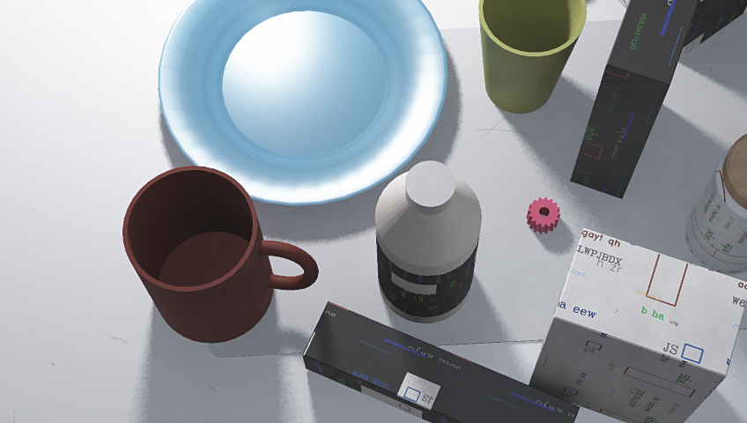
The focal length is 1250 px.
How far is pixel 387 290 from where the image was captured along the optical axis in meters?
0.863

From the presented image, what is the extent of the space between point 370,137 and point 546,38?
15.1 cm

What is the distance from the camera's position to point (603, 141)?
85.3cm

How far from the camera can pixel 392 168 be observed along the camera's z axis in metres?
0.914

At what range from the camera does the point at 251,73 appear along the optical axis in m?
0.964

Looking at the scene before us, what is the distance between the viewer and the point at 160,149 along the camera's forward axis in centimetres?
94.7

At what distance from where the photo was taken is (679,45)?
769 millimetres

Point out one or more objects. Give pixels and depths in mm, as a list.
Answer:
- box [632, 92]: 782 mm
- plate [303, 92]: 957 mm

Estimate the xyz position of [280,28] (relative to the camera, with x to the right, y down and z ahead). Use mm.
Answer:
(-73, -143, 979)

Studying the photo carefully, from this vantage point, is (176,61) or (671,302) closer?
(671,302)

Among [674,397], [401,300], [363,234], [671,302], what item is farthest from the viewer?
[363,234]

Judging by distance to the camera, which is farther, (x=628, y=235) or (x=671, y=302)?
(x=628, y=235)

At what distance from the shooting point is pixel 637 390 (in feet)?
2.580

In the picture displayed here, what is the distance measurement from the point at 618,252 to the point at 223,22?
1.292ft

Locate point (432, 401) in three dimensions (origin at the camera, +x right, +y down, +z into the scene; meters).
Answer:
(0.039, 0.126, 0.830)

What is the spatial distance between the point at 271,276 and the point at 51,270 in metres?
0.169

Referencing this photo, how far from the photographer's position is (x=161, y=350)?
887 millimetres

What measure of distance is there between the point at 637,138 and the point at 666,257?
0.125 meters
